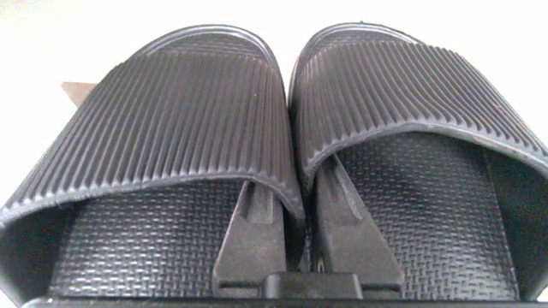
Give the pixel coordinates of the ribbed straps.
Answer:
[188, 111]

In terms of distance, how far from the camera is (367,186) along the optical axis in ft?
0.42
